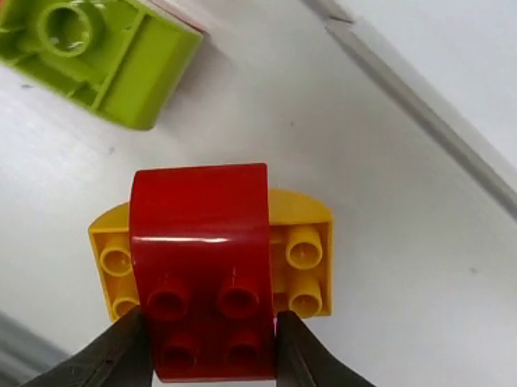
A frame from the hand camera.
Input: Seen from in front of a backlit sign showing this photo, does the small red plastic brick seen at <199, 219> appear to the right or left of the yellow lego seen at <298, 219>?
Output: Left
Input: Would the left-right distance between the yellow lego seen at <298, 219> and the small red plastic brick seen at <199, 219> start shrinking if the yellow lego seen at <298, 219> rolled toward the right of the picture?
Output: No
